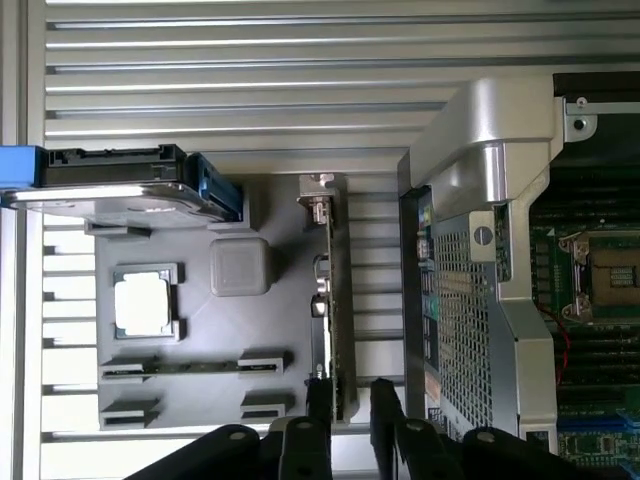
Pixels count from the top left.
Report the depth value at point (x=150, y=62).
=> 13.8 in.
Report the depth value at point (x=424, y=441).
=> 3.5 in.
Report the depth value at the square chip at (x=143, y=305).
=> 12.5 in.
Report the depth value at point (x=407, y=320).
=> 12.7 in.
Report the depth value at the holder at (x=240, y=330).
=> 13.1 in.
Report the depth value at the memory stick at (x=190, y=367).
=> 12.6 in.
